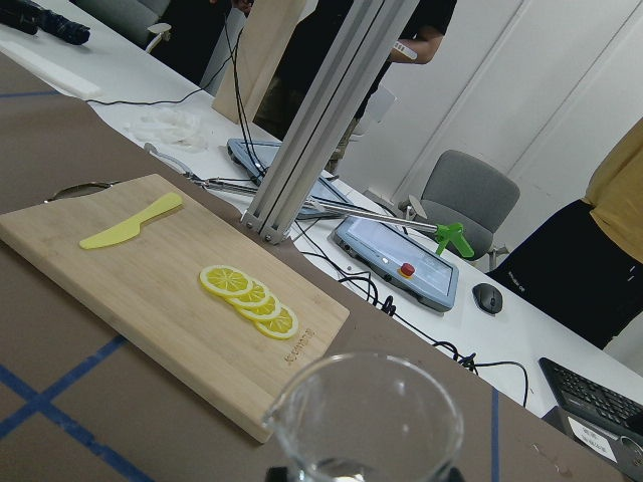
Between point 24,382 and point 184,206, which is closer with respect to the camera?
point 24,382

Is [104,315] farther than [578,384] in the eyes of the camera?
No

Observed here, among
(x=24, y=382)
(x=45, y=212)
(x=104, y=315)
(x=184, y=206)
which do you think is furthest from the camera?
(x=184, y=206)

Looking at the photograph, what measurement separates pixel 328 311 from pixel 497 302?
0.698m

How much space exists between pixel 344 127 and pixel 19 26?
980mm

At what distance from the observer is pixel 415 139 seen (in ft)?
8.041

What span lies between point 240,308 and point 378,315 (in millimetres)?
236

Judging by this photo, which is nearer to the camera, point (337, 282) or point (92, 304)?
point (92, 304)

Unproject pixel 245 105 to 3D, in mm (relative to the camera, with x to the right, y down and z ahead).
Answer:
(-218, -378, 1313)

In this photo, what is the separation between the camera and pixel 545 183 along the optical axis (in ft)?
7.707

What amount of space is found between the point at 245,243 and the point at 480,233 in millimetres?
1753

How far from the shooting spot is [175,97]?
1245 mm

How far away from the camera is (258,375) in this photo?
441mm

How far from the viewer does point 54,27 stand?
45.79 inches

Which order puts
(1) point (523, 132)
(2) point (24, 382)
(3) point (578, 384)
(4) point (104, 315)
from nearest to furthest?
(2) point (24, 382) < (4) point (104, 315) < (3) point (578, 384) < (1) point (523, 132)

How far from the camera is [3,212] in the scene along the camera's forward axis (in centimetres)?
47.2

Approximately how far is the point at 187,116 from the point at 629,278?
122.0 centimetres

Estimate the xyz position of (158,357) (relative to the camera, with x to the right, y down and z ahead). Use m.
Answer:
(-0.146, 0.106, 0.413)

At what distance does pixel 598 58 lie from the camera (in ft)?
6.876

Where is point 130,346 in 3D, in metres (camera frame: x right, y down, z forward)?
(-0.173, 0.096, 0.416)

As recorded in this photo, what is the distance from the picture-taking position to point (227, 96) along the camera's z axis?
4.249 feet

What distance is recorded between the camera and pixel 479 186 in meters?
2.094

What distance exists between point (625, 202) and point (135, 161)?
113.9 centimetres
